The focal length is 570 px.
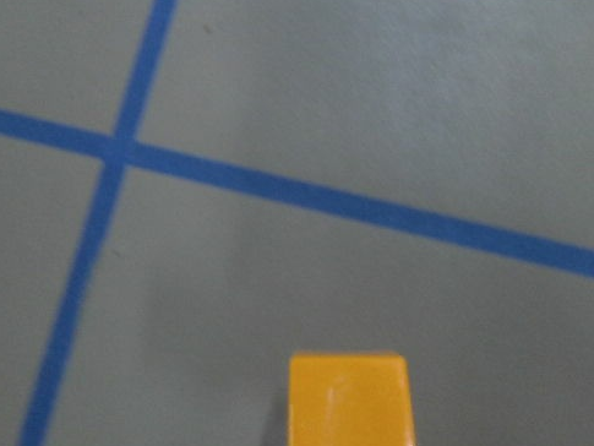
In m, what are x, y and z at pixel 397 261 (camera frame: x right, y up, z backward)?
(0.038, -0.015, -0.215)

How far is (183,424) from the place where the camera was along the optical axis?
211mm

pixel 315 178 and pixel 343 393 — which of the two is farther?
pixel 315 178

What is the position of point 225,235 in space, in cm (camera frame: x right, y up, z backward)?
(-2.8, -0.5, -22.0)

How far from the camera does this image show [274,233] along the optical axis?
0.219 m

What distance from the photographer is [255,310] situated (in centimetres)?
21.5

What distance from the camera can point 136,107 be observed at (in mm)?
230

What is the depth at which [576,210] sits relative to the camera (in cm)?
21.4

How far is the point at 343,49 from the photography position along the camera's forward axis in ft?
0.752

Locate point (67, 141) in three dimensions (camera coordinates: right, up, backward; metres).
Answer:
(-0.093, 0.033, -0.229)

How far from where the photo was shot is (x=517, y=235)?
0.214 meters

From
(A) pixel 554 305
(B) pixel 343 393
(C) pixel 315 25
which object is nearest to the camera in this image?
(B) pixel 343 393

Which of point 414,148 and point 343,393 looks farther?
point 414,148

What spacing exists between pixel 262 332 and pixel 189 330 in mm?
28

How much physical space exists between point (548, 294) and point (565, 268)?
0.012 metres

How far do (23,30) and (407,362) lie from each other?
0.207m

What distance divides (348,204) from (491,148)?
60 mm

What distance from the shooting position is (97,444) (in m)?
0.211

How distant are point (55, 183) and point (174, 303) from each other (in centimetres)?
6.9

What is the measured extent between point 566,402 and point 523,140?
98 mm

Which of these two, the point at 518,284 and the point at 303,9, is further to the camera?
the point at 303,9

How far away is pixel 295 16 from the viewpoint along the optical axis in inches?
9.15

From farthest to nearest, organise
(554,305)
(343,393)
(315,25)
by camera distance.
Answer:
(315,25) > (554,305) > (343,393)
